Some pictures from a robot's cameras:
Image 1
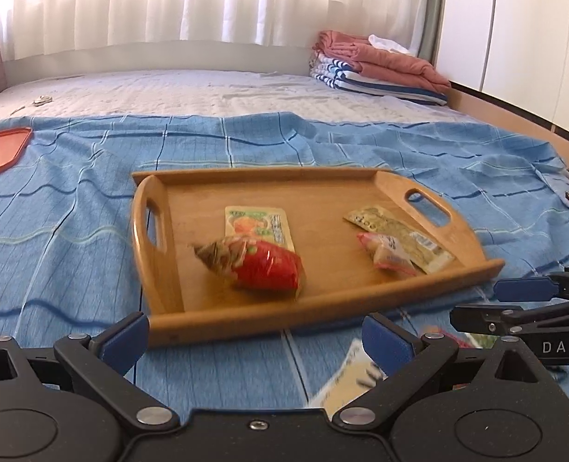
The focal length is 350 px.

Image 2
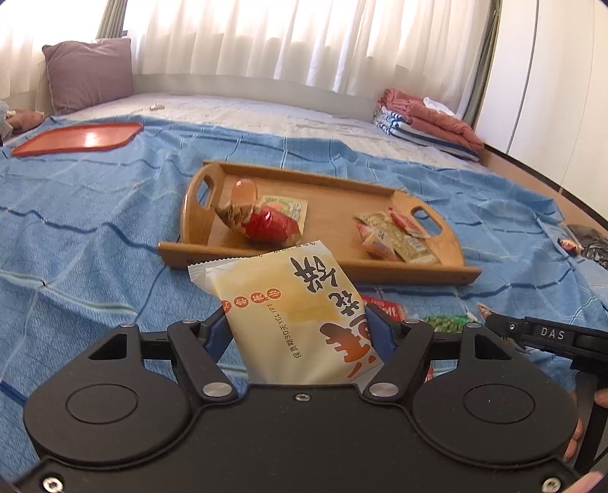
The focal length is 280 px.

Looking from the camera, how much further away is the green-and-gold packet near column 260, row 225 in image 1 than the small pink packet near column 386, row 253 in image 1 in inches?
Approximately 1.8 in
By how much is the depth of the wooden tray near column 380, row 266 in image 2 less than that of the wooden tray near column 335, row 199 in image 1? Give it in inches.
5.9 in
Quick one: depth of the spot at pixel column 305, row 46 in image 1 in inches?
Approximately 59.8 in
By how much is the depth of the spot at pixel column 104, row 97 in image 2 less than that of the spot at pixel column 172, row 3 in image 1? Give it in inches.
6.7 in
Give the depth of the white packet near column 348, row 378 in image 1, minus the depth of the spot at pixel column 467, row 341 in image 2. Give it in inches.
4.5 in
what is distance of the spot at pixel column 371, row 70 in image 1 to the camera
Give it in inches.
Approximately 49.1 in
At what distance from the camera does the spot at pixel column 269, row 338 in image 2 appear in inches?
Approximately 4.9 in
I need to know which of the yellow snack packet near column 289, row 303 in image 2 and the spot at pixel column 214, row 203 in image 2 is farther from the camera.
The spot at pixel column 214, row 203 in image 2
